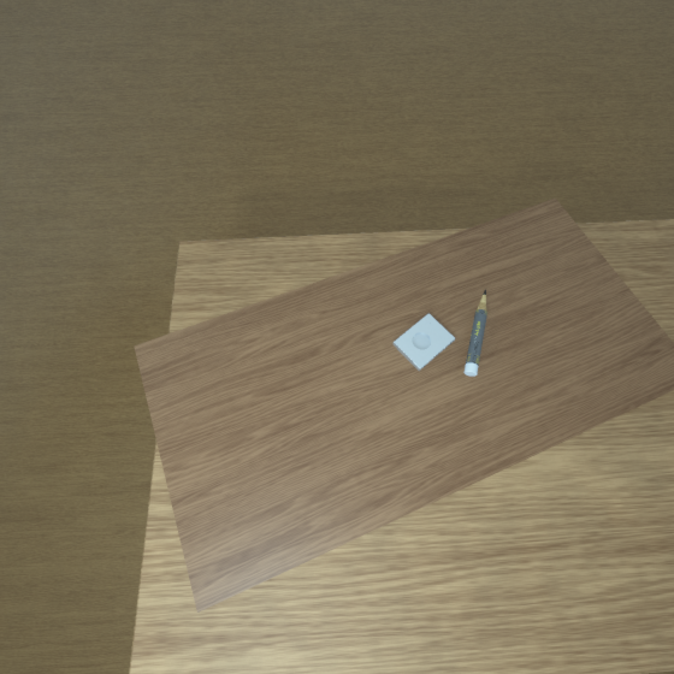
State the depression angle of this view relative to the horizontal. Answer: 65°
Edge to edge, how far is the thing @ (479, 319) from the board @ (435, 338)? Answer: 0.018 meters
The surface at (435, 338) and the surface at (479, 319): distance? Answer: 0.064 meters
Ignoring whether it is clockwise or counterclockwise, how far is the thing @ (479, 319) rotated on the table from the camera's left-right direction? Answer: 73°
